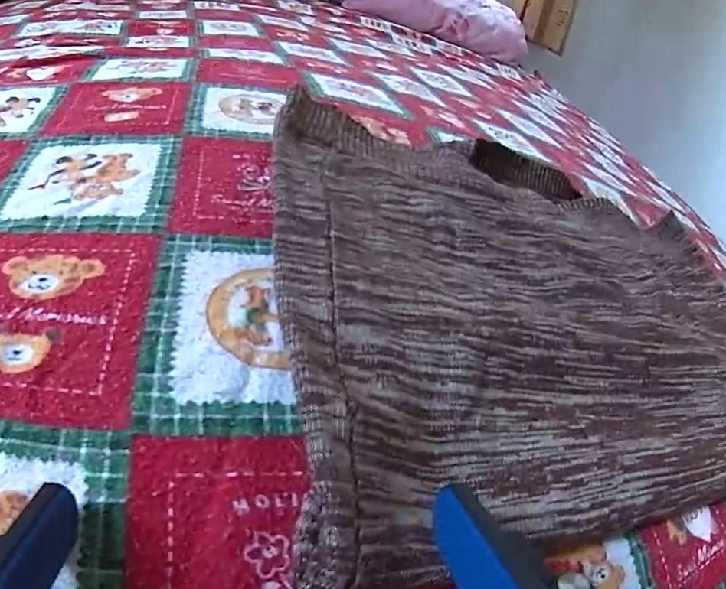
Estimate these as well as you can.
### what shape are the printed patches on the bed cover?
They're roughly square, laid out in a checkerboard grid.

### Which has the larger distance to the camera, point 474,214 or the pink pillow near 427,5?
The pink pillow near 427,5.

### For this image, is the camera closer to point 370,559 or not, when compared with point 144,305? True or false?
True.

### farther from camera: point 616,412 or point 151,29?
Point 151,29.

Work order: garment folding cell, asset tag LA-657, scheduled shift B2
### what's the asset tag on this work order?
LA-657

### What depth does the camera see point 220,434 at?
0.12 m.

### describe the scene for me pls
A brown marled knit garment is laid out on a bed with a red, white and green patchwork-print cover showing teddy bears. Something pink and soft, likely a pillow, sits at the far end near a pale wall. Two gripper fingers, with blue visible on one, poke in at the bottom edge.

